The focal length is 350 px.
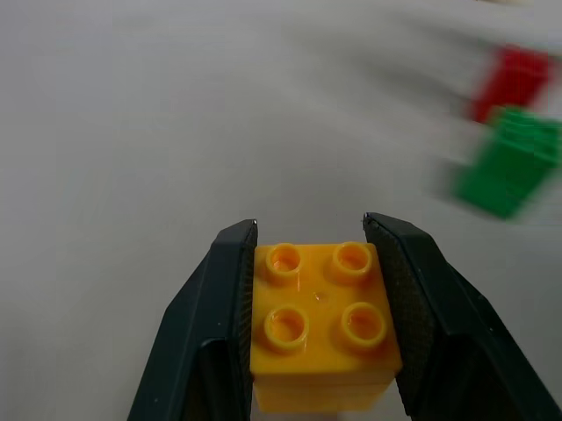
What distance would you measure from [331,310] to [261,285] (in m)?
0.018

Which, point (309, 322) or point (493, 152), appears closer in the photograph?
point (309, 322)

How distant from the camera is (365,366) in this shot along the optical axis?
0.232 feet

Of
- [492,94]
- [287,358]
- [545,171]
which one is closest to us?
[287,358]

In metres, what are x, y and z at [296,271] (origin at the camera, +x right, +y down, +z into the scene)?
(0.003, 0.015, 0.082)

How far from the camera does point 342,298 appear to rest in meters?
0.081

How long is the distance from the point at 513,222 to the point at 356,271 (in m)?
0.128

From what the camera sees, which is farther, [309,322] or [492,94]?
[492,94]

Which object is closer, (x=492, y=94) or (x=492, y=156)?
(x=492, y=156)

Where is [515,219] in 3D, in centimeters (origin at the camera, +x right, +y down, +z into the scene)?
(11.5, 0.4, 16.7)

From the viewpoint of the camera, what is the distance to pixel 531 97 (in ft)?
0.669

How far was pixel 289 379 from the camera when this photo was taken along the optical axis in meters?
0.073

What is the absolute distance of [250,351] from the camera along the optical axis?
73mm

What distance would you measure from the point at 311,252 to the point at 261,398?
0.125 ft

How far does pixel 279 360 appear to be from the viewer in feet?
0.235

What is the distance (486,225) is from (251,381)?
141 mm

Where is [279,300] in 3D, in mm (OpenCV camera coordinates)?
(0, 21, 81)

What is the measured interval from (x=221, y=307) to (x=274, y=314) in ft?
0.046

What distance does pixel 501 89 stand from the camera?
8.12 inches

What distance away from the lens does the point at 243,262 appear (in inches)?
3.05

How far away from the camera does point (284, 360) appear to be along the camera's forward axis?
7.2 centimetres

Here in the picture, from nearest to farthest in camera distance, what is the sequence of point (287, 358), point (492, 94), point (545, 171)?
point (287, 358), point (545, 171), point (492, 94)

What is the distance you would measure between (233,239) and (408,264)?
41 mm
